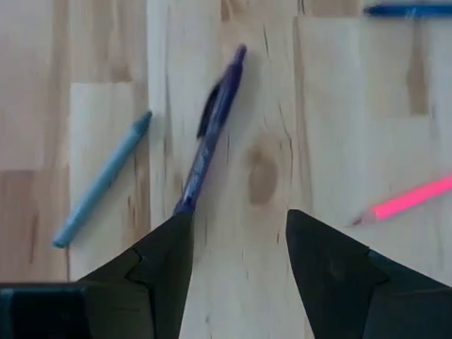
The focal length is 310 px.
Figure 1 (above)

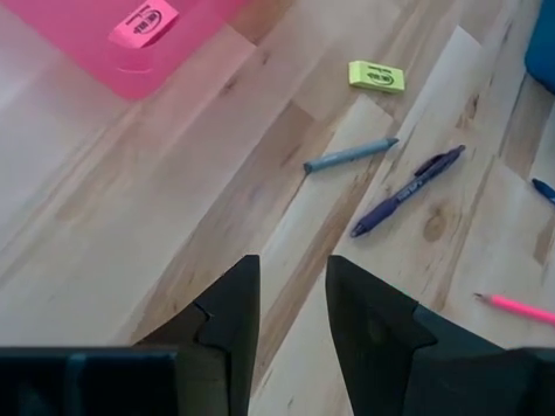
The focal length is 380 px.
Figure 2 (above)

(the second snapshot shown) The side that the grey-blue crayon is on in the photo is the right.
